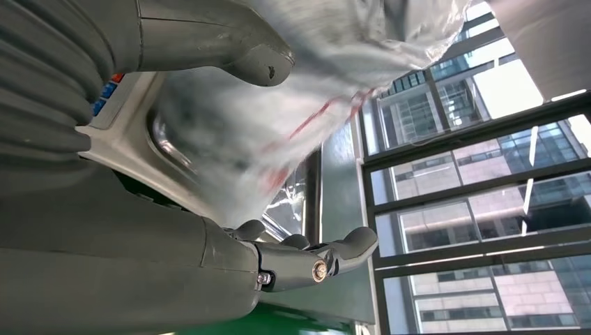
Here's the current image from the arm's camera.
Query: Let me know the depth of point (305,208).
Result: 0.369 m
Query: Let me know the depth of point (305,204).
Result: 0.372 m
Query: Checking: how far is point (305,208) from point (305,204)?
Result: 0.005 m
